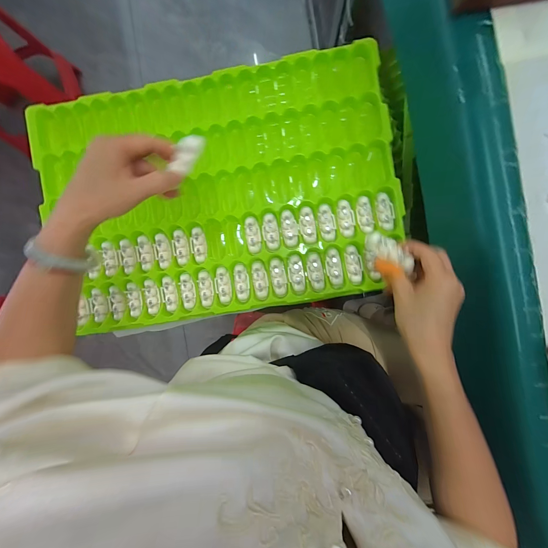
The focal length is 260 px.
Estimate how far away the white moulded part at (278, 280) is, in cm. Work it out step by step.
Opposite edges: (274, 258), (282, 297)
True span ≈ 6.5 cm
Span in pixels = sqrt((282 - 274)^2 + (297 - 258)^2) = 40 px
Distance = focal length * true span / span in pixels = 260 * 6.5 / 40 = 42.2 cm
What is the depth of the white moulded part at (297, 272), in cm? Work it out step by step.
Opposite edges: (293, 255), (300, 293)
True span ≈ 6.5 cm
Span in pixels = sqrt((300 - 293)^2 + (293 - 255)^2) = 39 px
Distance = focal length * true span / span in pixels = 260 * 6.5 / 39 = 43.3 cm
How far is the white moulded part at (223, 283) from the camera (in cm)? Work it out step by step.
Opposite edges: (221, 266), (225, 305)
True span ≈ 6.4 cm
Span in pixels = sqrt((225 - 221)^2 + (305 - 266)^2) = 39 px
Distance = focal length * true span / span in pixels = 260 * 6.4 / 39 = 42.7 cm
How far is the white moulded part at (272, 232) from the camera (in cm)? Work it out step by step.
Opposite edges: (267, 212), (272, 251)
True span ≈ 6.4 cm
Span in pixels = sqrt((272 - 267)^2 + (251 - 212)^2) = 39 px
Distance = focal length * true span / span in pixels = 260 * 6.4 / 39 = 42.7 cm
